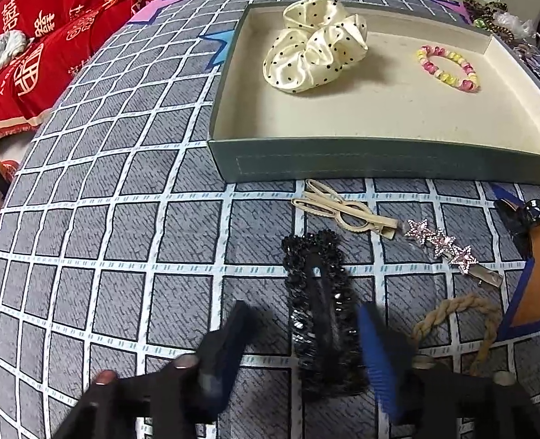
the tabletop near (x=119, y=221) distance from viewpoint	6.2 inches
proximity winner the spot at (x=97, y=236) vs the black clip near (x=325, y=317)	the black clip near (x=325, y=317)
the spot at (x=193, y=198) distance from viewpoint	6.2 inches
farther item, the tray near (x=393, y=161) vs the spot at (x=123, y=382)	the tray near (x=393, y=161)
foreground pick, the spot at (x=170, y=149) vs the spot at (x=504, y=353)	the spot at (x=504, y=353)
